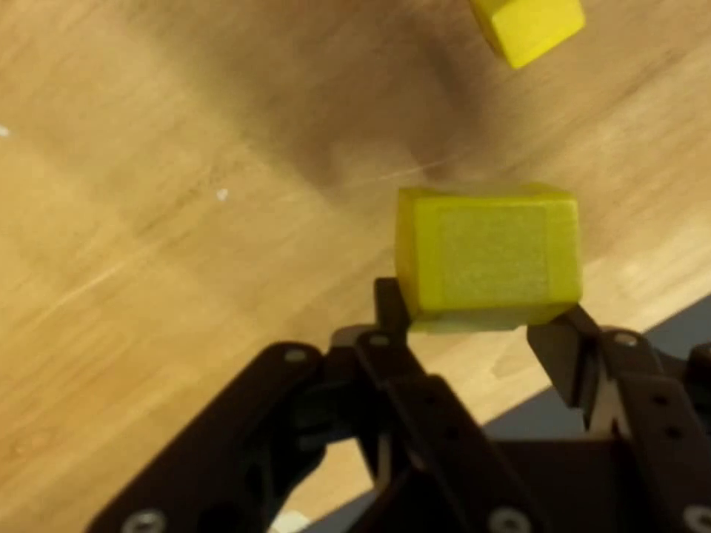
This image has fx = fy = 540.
Checking the small yellow cube at (538, 28) against point (188, 472), the one with less depth is point (188, 472).
The estimated depth of point (175, 340) from the camera is 0.260m.
Point (704, 125) has a depth from the camera of 0.230m.
From the viewpoint of this photo, point (68, 42) is 0.181m away.
Of point (647, 374) and point (133, 29), the camera is farther from point (133, 29).
Judging by eye, point (479, 226) is 0.130m from the camera.
